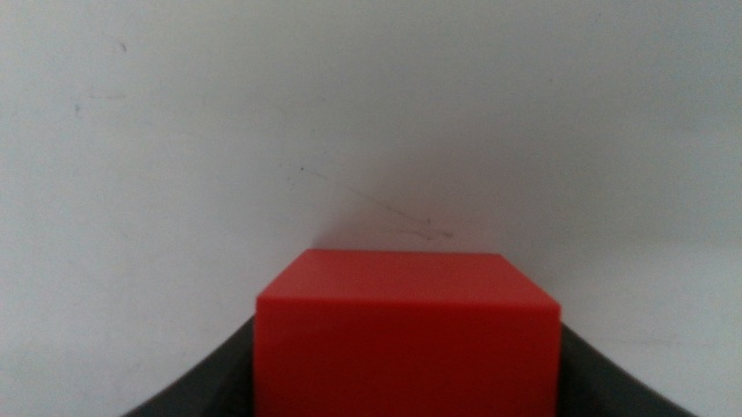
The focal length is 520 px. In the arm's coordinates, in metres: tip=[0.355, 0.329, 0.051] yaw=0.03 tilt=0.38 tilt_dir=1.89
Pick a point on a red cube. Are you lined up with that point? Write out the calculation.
Red cube: at (407, 336)
Spot straight below the gripper: (400, 347)
Error right in the image: about 0.003 m
Error up in the image: about 0.009 m
Image right, in the arm's axes = (cos(yaw), sin(yaw)) = (cos(0.03), sin(0.03)) = (1.000, 0.030)
Image up, in the arm's axes = (-sin(yaw), cos(yaw)) = (-0.030, 1.000)
Move = error right * image right + error up * image up = 0.003 * (1.000, 0.030) + 0.009 * (-0.030, 1.000) = (0.003, 0.009) m
New position = tip + move = (0.355, 0.329) + (0.003, 0.009) = (0.358, 0.338) m
Distance to move = sqrt(0.003^2 + 0.009^2) = 0.009 m
Lined up (within 0.02 m)? 0.009 < 0.02, so yes
